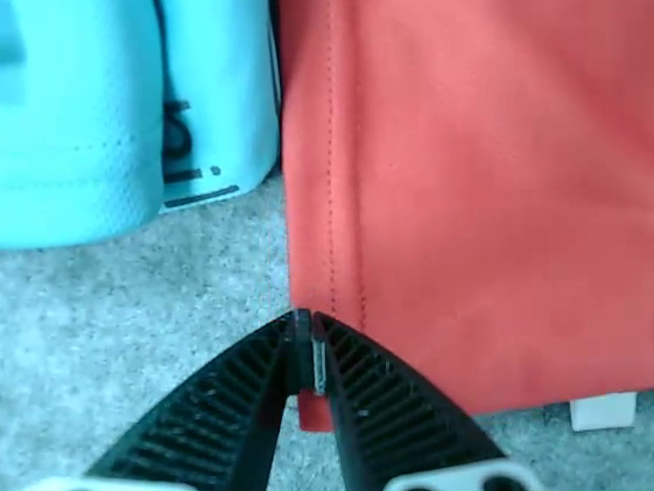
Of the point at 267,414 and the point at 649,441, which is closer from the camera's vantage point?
the point at 267,414

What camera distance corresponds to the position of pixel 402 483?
0.248 ft

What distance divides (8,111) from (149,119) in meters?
0.025

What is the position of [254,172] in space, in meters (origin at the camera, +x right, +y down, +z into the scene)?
(-0.017, -0.017, 0.122)

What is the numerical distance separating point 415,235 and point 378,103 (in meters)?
0.034

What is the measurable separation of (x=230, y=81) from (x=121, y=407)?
88 millimetres

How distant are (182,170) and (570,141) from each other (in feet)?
0.308

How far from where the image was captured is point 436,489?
0.246 ft

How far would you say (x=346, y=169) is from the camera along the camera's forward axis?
0.130 metres

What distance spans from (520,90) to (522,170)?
0.064 feet

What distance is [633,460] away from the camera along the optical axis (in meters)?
0.142

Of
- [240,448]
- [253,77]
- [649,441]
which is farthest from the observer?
[649,441]

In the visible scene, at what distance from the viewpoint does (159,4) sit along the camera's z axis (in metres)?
0.104

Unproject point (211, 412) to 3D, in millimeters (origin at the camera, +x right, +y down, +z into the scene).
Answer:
(-20, 29, 93)

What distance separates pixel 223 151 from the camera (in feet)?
0.388

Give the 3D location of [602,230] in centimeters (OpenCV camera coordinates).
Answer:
(6.8, -0.4, 13.2)

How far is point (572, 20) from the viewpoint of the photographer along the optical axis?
129 millimetres

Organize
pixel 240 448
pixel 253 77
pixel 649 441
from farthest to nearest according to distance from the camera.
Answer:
pixel 649 441 > pixel 253 77 > pixel 240 448

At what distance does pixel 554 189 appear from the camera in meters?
0.132

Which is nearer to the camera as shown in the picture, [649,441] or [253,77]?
[253,77]

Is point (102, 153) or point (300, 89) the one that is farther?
point (300, 89)

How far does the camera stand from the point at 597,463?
0.143 meters

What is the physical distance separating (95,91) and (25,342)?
0.075 metres
